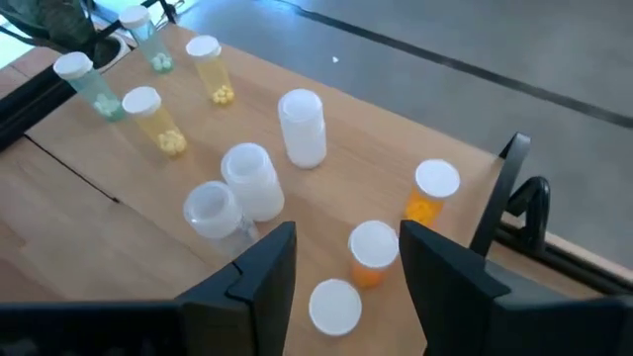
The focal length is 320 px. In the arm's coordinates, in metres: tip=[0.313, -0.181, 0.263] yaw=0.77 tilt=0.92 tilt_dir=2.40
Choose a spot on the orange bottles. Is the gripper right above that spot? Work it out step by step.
Orange bottles: pixel (371, 251)
Going straight down, the gripper lands at: (354, 293)
Error right in the image ≈ 0.010 m
Error up in the image ≈ 0.016 m
Image right, in the arm's axes = (cos(yaw), sin(yaw)) = (cos(0.77), sin(0.77)) = (0.718, 0.696)
Image up, in the arm's axes = (-sin(yaw), cos(yaw)) = (-0.696, 0.718)
Move = error right × image right + error up × image up = 0.010 × (0.718, 0.696) + 0.016 × (-0.696, 0.718) = (-0.004, 0.018) m
Target = tip + move = (0.313, -0.181) + (-0.004, 0.018) = (0.309, -0.163) m
Distance to move = √((-0.004)² + 0.018²) = 0.018 m
Lined up (within 0.02 m)? 0.018 < 0.02, so yes
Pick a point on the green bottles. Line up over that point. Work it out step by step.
Green bottles: pixel (84, 84)
Going straight down, the gripper lands at: (354, 293)
Error right in the image ≈ -0.223 m
Error up in the image ≈ 0.171 m
Image right, in the arm's axes = (cos(yaw), sin(yaw)) = (cos(0.77), sin(0.77)) = (0.718, 0.696)
Image up, in the arm's axes = (-sin(yaw), cos(yaw)) = (-0.696, 0.718)
Move = error right × image right + error up × image up = -0.223 × (0.718, 0.696) + 0.171 × (-0.696, 0.718) = (-0.279, -0.032) m
Target = tip + move = (0.313, -0.181) + (-0.279, -0.032) = (0.034, -0.213) m
Distance to move = √((-0.279)² + (-0.032)²) = 0.281 m
Lined up before the move (within 0.02 m)? 0.281 ≥ 0.02, so no
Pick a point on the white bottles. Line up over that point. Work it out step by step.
White bottles: pixel (251, 178)
Going straight down, the gripper lands at: (354, 293)
Error right in the image ≈ -0.061 m
Error up in the image ≈ 0.065 m
Image right, in the arm's axes = (cos(yaw), sin(yaw)) = (cos(0.77), sin(0.77)) = (0.718, 0.696)
Image up, in the arm's axes = (-sin(yaw), cos(yaw)) = (-0.696, 0.718)
Move = error right × image right + error up × image up = -0.061 × (0.718, 0.696) + 0.065 × (-0.696, 0.718) = (-0.089, 0.004) m
Target = tip + move = (0.313, -0.181) + (-0.089, 0.004) = (0.224, -0.177) m
Distance to move = √((-0.089)² + 0.004²) = 0.089 m
Lined up before the move (within 0.02 m)? 0.089 ≥ 0.02, so no
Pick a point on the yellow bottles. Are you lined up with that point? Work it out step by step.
Yellow bottles: pixel (157, 118)
Going straight down, the gripper lands at: (354, 293)
Error right in the image ≈ -0.144 m
Error up in the image ≈ 0.127 m
Image right, in the arm's axes = (cos(yaw), sin(yaw)) = (cos(0.77), sin(0.77)) = (0.718, 0.696)
Image up, in the arm's axes = (-sin(yaw), cos(yaw)) = (-0.696, 0.718)
Move = error right × image right + error up × image up = -0.144 × (0.718, 0.696) + 0.127 × (-0.696, 0.718) = (-0.192, -0.009) m
Target = tip + move = (0.313, -0.181) + (-0.192, -0.009) = (0.121, -0.190) m
Distance to move = √((-0.192)² + (-0.009)²) = 0.192 m
Lined up (within 0.02 m)? 0.192 ≥ 0.02, so no
